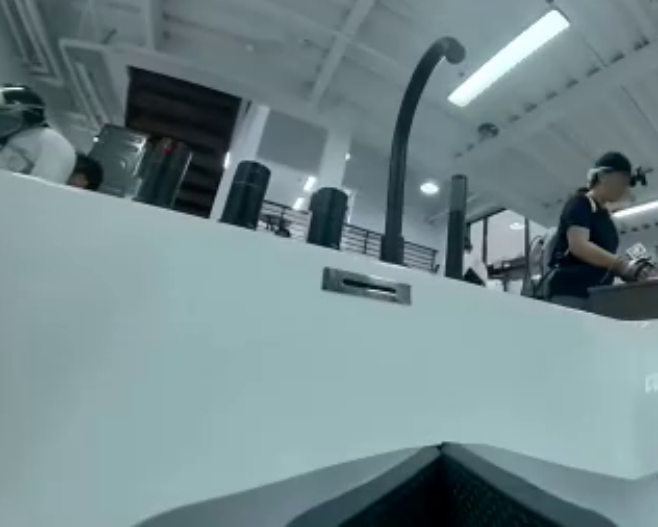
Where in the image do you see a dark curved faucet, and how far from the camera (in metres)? <398, 153>, 0.5 m
